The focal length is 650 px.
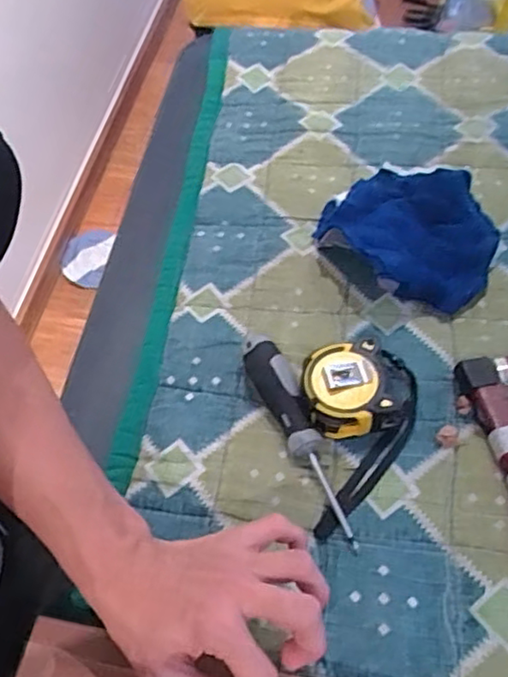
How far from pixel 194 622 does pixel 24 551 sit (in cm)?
16.9

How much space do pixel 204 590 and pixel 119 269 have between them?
32.8 cm

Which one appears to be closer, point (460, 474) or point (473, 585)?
point (473, 585)

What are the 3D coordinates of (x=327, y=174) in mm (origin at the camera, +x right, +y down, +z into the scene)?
(70, -156, 622)

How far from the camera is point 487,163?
61.0 centimetres

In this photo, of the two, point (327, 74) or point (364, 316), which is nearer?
point (364, 316)

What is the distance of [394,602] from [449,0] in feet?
5.340

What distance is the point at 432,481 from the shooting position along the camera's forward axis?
44.8 cm

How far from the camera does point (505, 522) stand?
0.431 meters

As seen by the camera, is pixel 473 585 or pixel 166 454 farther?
pixel 166 454

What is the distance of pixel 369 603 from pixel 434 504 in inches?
3.23

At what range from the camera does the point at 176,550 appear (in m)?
0.377

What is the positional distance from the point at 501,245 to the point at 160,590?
1.293ft

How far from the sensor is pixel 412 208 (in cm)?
56.2

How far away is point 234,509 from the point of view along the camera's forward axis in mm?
448

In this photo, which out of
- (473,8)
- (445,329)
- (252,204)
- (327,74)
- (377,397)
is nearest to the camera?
(377,397)

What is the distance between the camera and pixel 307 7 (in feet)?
4.615

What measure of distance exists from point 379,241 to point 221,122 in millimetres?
233

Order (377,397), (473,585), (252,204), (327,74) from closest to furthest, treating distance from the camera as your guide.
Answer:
(473,585)
(377,397)
(252,204)
(327,74)

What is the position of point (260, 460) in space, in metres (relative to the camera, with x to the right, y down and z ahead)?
(0.005, 0.088, 0.464)

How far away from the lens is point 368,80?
693 millimetres

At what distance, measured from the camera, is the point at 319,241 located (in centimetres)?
55.5

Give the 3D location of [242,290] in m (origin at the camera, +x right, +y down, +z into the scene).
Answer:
(-0.010, -0.040, 0.555)
